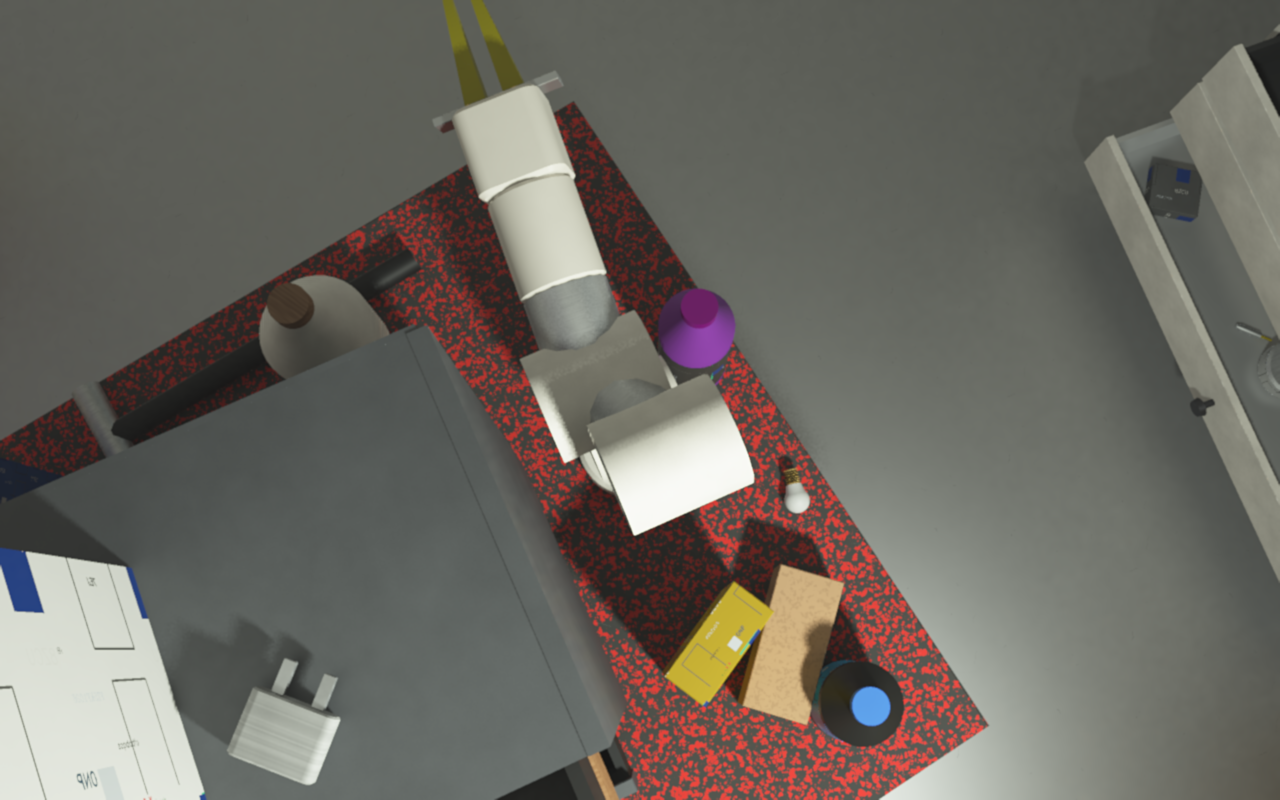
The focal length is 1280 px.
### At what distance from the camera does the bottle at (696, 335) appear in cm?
About 104.8 centimeters from the camera.

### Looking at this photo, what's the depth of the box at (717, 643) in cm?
Its depth is about 100.0 centimeters.

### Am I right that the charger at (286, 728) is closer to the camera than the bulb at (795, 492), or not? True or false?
true

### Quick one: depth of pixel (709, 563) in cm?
Around 118.5 centimeters.

